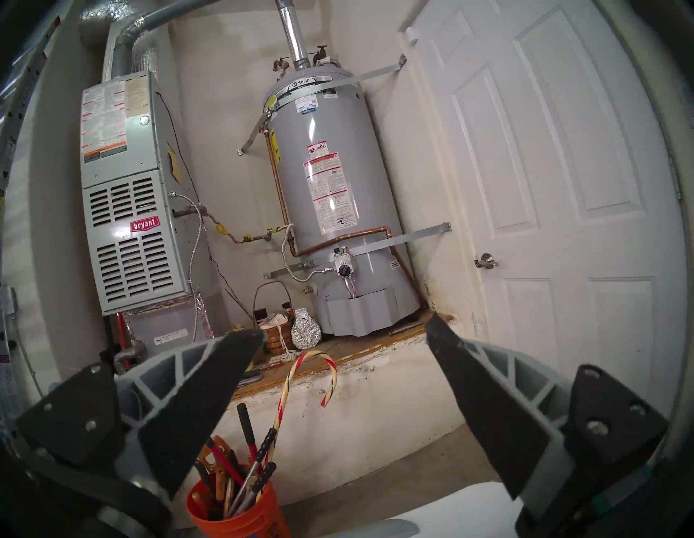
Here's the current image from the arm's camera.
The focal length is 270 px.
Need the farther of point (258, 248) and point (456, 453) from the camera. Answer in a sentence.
Between point (456, 453) and point (258, 248), the one that lies farther from the camera is point (258, 248).

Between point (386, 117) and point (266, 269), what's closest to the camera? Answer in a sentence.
From the camera's viewpoint, the closer of point (386, 117) and point (266, 269) is point (386, 117).

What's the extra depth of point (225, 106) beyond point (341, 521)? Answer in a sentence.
Subtracting the depth of point (341, 521) from that of point (225, 106) gives 2.8 ft.

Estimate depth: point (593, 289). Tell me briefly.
The camera depth at point (593, 289) is 2.3 ft.

